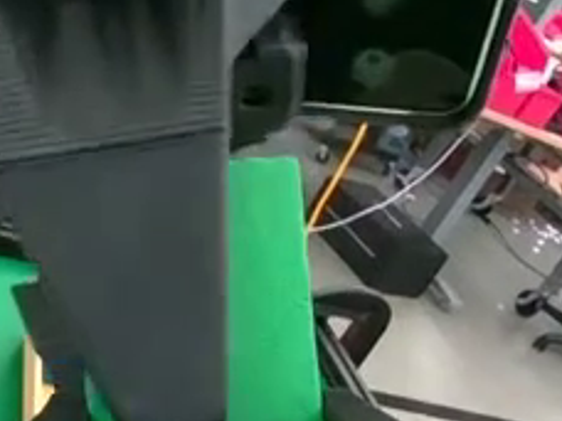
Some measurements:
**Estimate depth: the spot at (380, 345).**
102.2 in

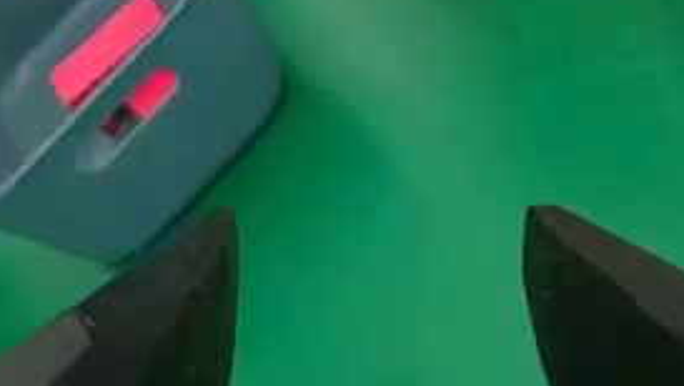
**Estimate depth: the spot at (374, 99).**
12.4 in

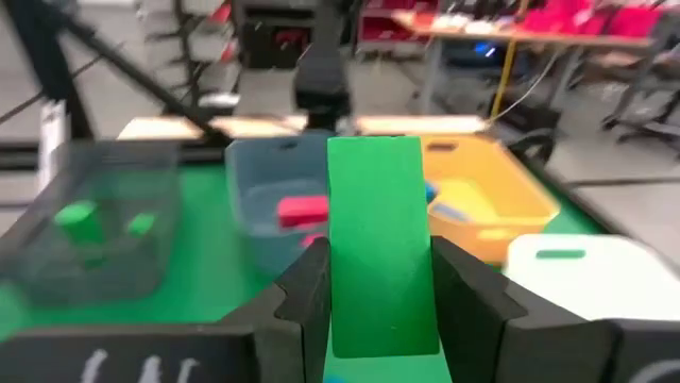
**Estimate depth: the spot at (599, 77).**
134.9 in

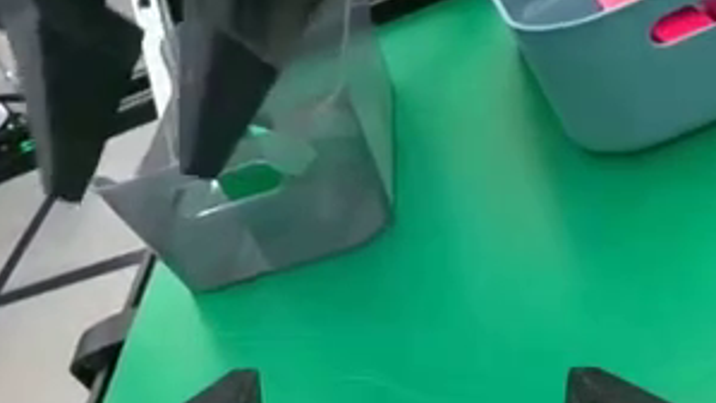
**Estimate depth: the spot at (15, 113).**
27.0 in

